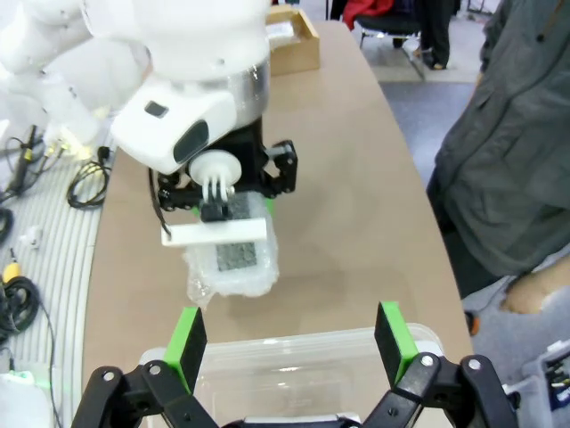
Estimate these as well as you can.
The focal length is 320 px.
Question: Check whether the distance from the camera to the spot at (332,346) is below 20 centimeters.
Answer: No.

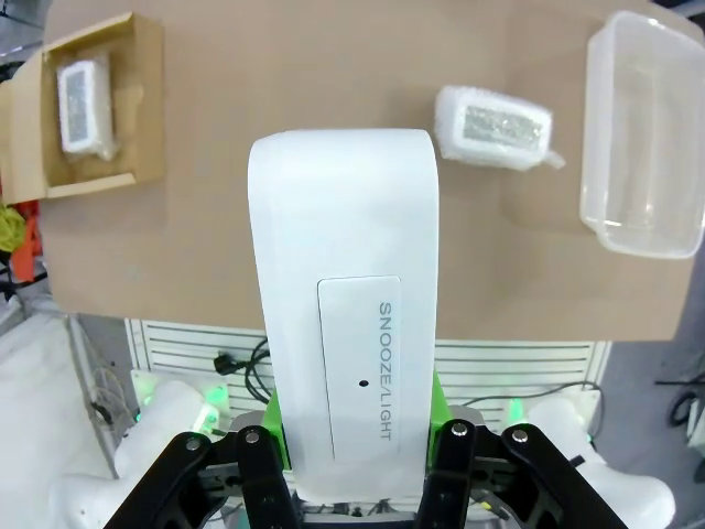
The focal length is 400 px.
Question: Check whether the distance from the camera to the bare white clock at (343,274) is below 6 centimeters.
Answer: No.

